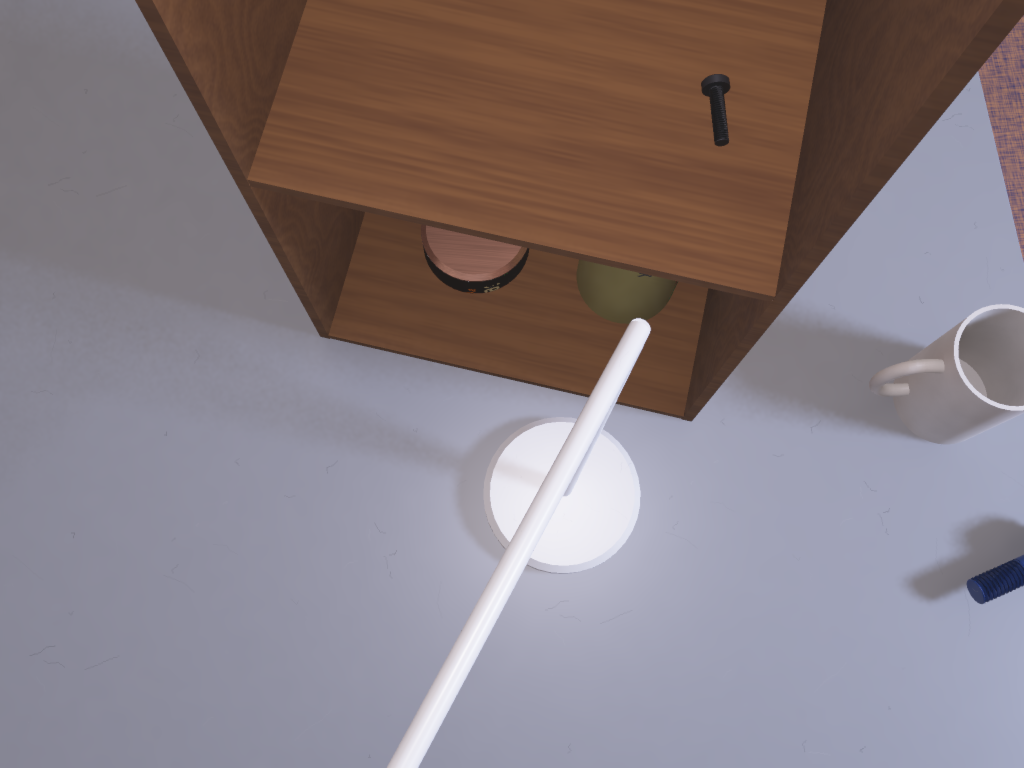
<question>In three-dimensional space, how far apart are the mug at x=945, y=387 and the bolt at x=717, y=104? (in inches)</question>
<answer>11.7</answer>
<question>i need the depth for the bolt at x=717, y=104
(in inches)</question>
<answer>20.9</answer>
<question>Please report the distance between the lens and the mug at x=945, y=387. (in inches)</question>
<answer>27.5</answer>
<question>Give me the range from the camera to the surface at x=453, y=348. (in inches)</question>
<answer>30.8</answer>
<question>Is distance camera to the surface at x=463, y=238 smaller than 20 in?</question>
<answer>No</answer>
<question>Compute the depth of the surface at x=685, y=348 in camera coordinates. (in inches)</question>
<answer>30.9</answer>
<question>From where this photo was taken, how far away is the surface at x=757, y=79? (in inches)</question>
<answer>21.6</answer>
